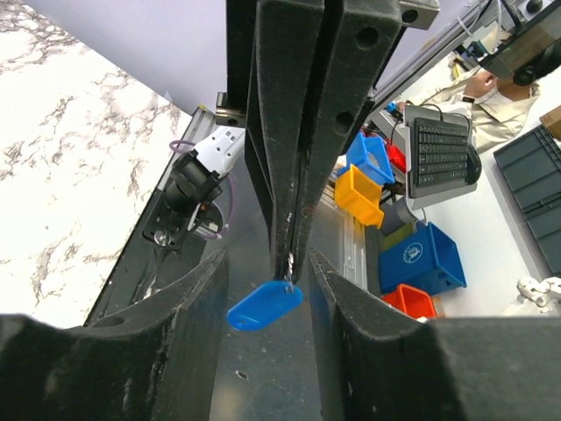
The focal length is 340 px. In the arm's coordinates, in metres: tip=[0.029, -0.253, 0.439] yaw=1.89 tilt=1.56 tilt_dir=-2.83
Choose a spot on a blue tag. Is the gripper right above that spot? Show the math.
Blue tag: pixel (277, 297)
Spot straight below the gripper: (57, 404)
Error right in the picture ~ 0.017 m
Error up in the picture ~ -0.008 m (measured parallel to the ground, though from here the point appears above the landing spot)
Picture right, in the arm's axes = (cos(yaw), sin(yaw)) = (cos(1.89), sin(1.89)) = (-0.314, 0.949)
Picture up, in the arm's axes = (-sin(yaw), cos(yaw)) = (-0.949, -0.314)
Move = error right * picture right + error up * picture up = 0.017 * (-0.314, 0.949) + (-0.008) * (-0.949, -0.314) = (0.002, 0.019) m
Goal = tip + move = (0.029, -0.253) + (0.002, 0.019) = (0.031, -0.234) m
Distance to move = sqrt(0.002**2 + 0.019**2) = 0.019 m
Lined up (within 0.02 m)? 0.019 < 0.02, so yes
